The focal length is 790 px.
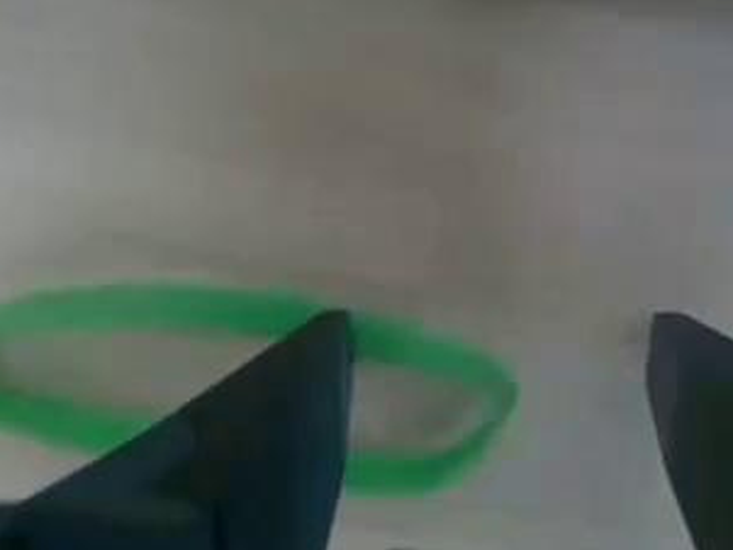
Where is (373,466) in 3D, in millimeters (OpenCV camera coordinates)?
(1, 28, 117)

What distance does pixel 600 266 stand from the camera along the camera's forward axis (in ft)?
0.361

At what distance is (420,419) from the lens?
0.115 meters

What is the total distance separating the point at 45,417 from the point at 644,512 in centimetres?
8.8

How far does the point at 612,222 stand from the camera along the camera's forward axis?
109 millimetres

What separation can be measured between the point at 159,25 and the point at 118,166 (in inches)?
0.78

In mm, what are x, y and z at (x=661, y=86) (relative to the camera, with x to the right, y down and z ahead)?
(41, -26, 105)

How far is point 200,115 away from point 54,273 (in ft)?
0.098

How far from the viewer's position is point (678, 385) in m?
0.095

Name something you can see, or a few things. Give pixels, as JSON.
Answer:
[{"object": "green rubber band", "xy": [84, 383]}]

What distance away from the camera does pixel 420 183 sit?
10.9 centimetres

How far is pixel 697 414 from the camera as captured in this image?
3.53 inches

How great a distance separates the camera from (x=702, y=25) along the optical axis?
10.3 cm

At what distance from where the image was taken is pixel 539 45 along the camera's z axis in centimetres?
10.4

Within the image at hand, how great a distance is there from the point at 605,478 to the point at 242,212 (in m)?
0.065
